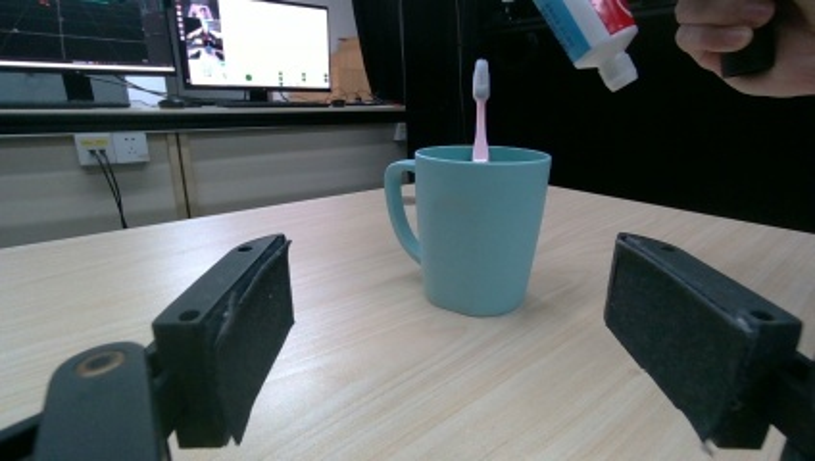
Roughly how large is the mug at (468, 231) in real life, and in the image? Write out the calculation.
Actual span ≈ 12.3 cm
Endpoints: (468, 146), (468, 314)
Span in pixels = 314 - 146 = 168 px
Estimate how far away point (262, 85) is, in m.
1.67
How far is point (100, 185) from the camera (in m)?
1.18
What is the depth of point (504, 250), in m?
0.25
